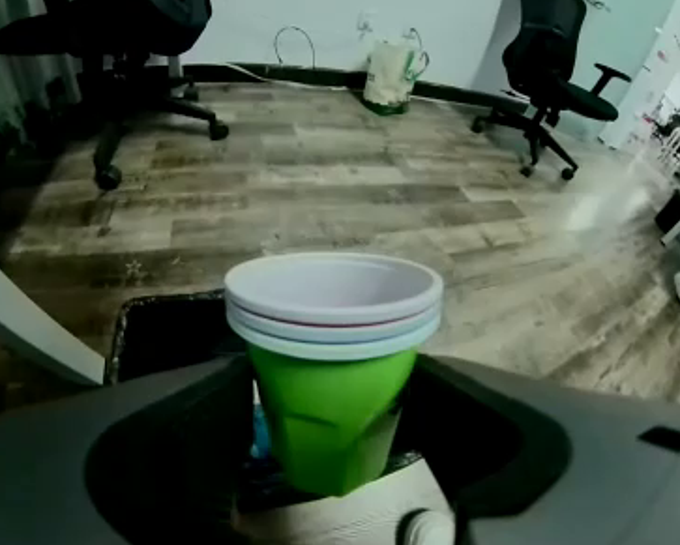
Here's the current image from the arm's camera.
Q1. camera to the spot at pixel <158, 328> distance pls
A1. 265 mm

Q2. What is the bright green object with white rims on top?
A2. A stack of cups

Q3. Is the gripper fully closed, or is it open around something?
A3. Open around the cups

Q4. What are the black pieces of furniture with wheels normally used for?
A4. They are normally used for sitting on, such as at a desk.

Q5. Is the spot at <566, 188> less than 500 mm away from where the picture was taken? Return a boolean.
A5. False

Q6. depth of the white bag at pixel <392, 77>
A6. 1052 mm

